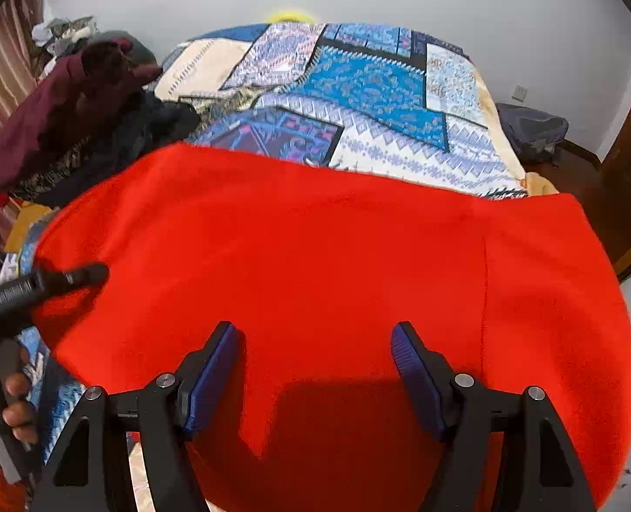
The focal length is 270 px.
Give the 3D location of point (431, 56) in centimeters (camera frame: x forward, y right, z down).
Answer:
(43.2, 25.9, -44.6)

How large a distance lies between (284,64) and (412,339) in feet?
1.791

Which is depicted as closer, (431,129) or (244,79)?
(431,129)

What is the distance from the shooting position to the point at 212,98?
1.389 ft

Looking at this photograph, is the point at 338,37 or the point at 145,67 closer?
the point at 145,67

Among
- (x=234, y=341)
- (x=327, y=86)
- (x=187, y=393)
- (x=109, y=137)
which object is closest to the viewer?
(x=187, y=393)

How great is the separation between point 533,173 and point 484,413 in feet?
1.079

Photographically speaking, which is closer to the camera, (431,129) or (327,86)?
(431,129)

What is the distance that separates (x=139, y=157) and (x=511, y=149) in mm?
590

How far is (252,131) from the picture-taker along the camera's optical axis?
28.2 cm

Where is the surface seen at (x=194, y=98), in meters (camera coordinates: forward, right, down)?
(0.421, -0.236, -0.314)

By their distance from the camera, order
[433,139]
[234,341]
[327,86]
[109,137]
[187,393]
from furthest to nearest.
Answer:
[327,86] → [433,139] → [109,137] → [234,341] → [187,393]

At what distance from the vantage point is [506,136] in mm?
953

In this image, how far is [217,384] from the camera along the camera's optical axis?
0.085m

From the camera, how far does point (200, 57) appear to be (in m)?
0.445

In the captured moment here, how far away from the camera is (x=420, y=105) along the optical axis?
379 millimetres

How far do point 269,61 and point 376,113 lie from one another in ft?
0.940

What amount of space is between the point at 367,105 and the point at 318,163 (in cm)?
16.9

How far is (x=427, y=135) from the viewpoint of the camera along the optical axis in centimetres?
33.6

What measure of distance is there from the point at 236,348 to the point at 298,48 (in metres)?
0.576

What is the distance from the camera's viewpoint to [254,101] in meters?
0.315

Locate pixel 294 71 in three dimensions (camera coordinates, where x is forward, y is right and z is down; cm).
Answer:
(42.5, -3.9, -35.5)

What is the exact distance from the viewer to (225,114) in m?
0.319
